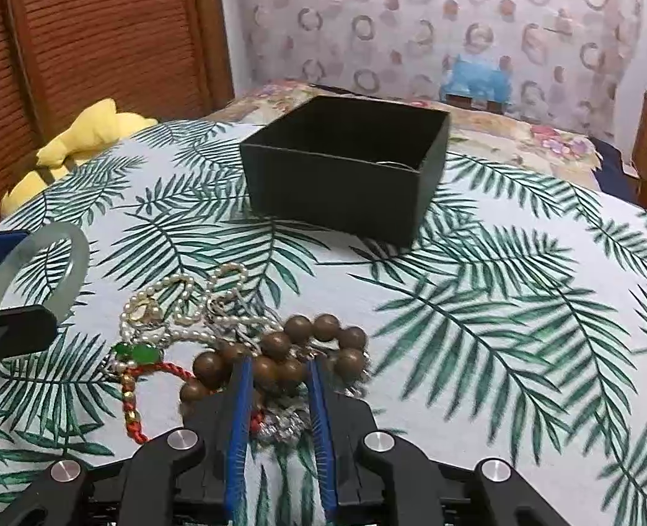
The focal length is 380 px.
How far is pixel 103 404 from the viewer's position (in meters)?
0.164

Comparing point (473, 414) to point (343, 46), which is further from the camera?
point (343, 46)

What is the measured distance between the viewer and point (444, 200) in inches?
11.63

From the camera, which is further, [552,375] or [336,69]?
[336,69]

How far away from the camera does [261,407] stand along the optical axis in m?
0.152

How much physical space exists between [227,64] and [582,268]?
2.478 meters

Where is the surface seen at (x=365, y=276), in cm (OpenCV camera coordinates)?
(2.6, 0.8, 23.2)

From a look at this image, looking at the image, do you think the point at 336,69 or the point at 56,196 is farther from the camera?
the point at 336,69

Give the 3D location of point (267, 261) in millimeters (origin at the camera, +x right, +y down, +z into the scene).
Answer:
(-36, -1, 246)

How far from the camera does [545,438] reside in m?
0.143

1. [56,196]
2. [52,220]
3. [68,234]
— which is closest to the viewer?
[68,234]

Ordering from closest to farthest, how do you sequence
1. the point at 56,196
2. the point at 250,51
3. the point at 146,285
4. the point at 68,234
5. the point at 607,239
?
the point at 68,234 → the point at 146,285 → the point at 607,239 → the point at 56,196 → the point at 250,51

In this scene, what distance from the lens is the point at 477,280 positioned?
0.739 feet

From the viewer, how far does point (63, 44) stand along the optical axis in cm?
72.8

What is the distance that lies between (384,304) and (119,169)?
1.118 ft

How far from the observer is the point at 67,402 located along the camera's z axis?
16.2cm

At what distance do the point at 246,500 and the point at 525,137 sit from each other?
1.382 m

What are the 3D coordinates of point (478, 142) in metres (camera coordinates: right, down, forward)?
(0.501, -0.379, 1.106)

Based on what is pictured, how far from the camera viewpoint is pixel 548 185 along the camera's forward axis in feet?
1.034

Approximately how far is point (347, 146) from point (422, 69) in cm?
188.1

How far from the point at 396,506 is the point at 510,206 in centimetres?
28.4

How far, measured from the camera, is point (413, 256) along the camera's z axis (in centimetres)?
24.4

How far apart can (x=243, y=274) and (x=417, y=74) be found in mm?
2059
